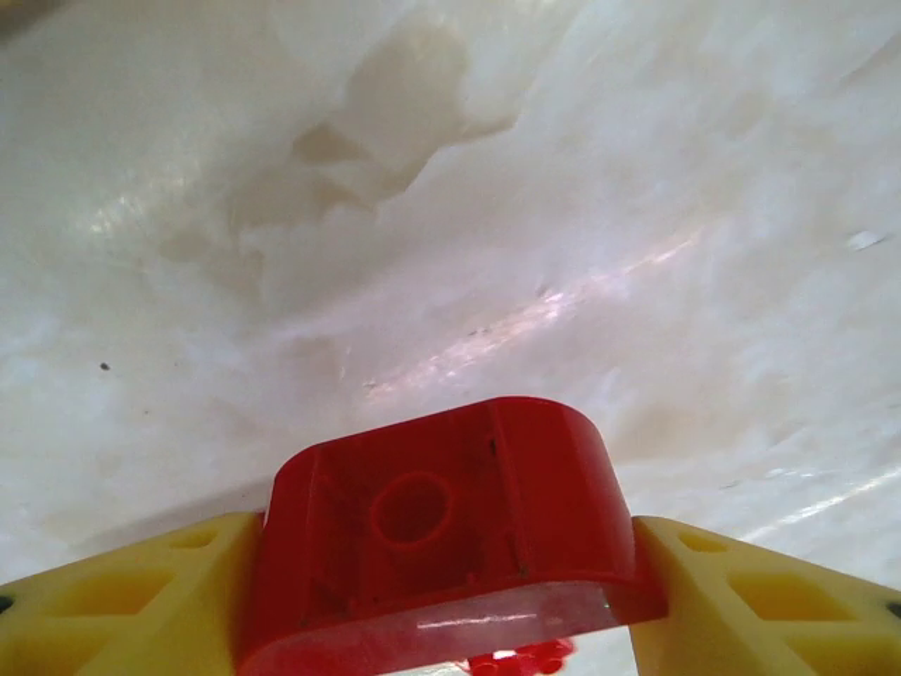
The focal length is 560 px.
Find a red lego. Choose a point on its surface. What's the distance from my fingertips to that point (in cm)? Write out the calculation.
Where the fingertips would meet: pixel (445, 544), depth ~ 9.4 cm
Red lego: pixel (465, 531), depth ~ 7.9 cm
Forward = object depth - fingertip depth = 7.9 - 9.4 = -1.5 cm
Right of the fingertips ~ 0.3 cm
Down from the fingertips ~ -0.7 cm
Total distance = sqrt(forward**2 + right**2 + down**2) = sqrt((-1.5)**2 + 0.3**2 + (-0.7)**2) = 1.7 cm
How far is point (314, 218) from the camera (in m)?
0.121
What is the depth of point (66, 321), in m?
0.122
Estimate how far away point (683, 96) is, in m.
0.122
